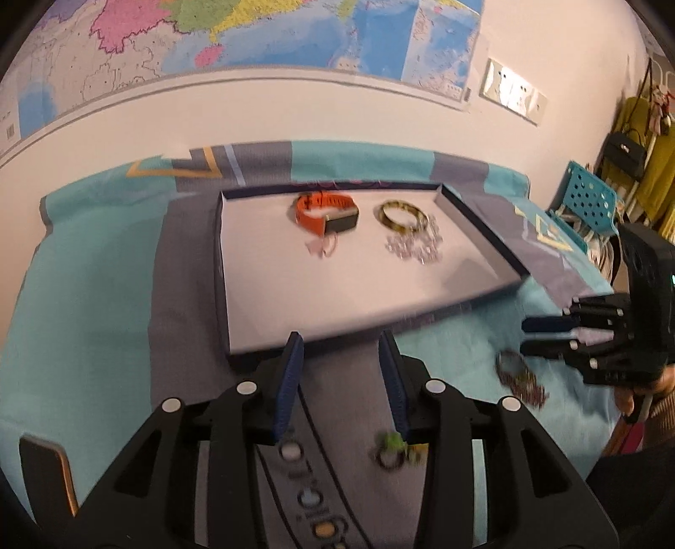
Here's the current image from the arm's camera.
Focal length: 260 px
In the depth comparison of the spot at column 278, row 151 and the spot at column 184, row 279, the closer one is the spot at column 184, row 279.
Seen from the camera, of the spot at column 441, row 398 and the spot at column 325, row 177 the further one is the spot at column 325, row 177.
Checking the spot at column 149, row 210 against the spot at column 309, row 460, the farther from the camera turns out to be the spot at column 149, row 210.
